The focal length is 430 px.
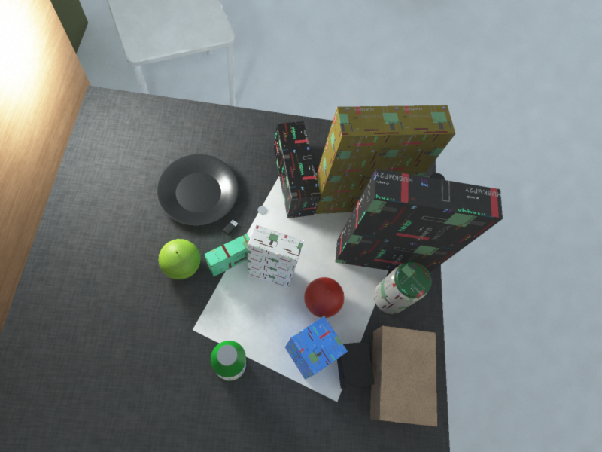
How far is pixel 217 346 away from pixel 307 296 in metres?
0.201

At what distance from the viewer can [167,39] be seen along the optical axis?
5.596 feet

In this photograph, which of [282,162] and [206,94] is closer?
[282,162]

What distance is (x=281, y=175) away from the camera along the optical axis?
37.23 inches

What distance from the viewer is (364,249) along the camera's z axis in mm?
824

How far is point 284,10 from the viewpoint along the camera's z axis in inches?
97.33

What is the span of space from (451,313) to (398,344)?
120.4 cm

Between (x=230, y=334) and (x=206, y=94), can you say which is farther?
(x=206, y=94)

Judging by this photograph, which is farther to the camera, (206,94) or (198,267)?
(206,94)

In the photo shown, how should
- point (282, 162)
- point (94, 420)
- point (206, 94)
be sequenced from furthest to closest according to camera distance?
point (206, 94) → point (282, 162) → point (94, 420)

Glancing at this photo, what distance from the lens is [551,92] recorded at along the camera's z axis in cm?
246.9

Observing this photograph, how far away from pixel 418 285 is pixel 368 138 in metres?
0.271

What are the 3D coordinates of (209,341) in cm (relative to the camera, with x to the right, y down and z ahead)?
(-17.3, 21.9, 82.0)

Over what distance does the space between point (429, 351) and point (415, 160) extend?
35.1 cm

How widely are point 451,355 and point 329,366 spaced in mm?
1176

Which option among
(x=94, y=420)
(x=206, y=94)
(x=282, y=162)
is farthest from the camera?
(x=206, y=94)

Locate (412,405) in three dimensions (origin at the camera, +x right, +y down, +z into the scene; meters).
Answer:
(0.196, 0.314, 0.757)

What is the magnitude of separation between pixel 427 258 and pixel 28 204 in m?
0.768

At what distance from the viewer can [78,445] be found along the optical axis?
73.0 centimetres

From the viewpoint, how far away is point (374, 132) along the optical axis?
2.253ft

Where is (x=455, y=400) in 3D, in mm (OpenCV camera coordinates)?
(625, 704, 1747)

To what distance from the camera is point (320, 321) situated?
733 mm

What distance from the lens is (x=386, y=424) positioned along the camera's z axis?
800mm
